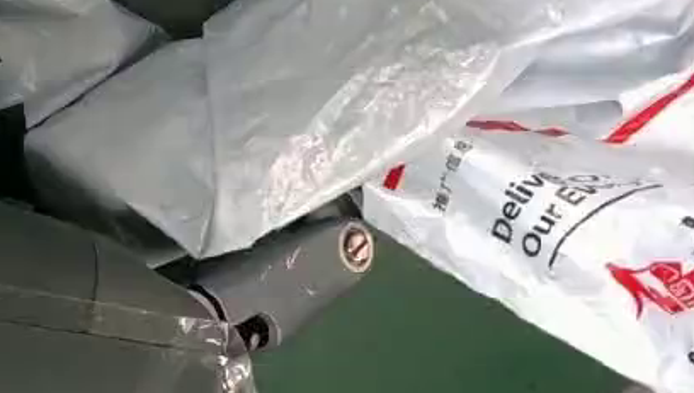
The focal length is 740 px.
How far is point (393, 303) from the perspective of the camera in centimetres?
45.6

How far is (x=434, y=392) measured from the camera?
53.5cm

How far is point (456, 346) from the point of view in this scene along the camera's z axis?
0.51 meters

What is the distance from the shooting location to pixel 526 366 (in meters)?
0.57

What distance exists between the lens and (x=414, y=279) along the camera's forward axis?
0.45 m

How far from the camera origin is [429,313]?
0.48 meters
